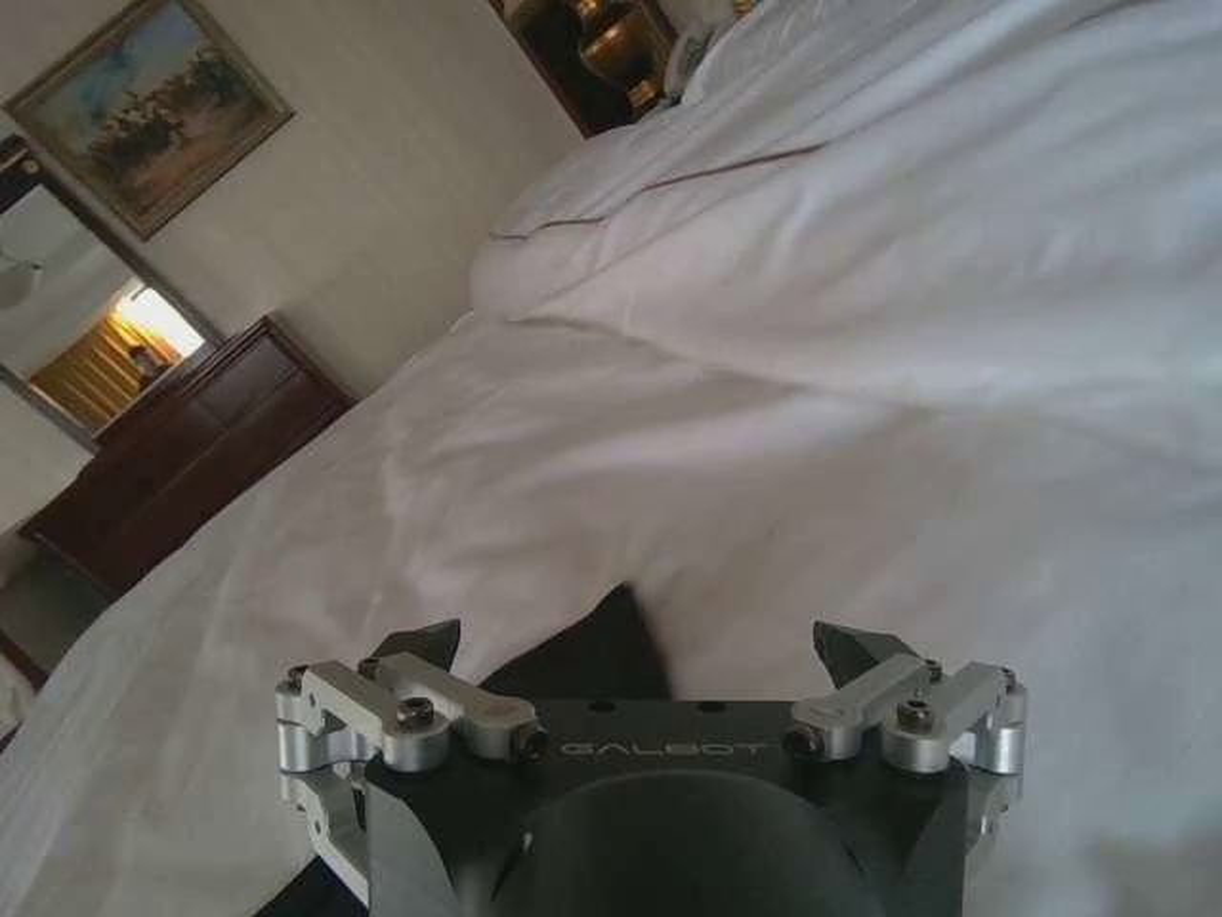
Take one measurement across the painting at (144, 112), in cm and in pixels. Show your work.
Actual size ≈ 81.1 cm
Endpoints: (71, 175), (230, 40)
Apparent size = √((230 − 71)² + (175 − 40)²) = 209 px
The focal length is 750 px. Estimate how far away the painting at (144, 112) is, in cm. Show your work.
Distance from the camera = focal length × actual size ÷ apparent size = 750 × 81.1 ÷ 209 = 291.0 cm
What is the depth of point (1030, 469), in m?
0.272
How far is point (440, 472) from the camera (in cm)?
69.1
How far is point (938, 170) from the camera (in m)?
0.330
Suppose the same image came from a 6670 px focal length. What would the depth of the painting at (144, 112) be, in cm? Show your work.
Distance from the camera = focal length × actual size ÷ apparent size = 6670 × 81.1 ÷ 209 = 2588.2 cm
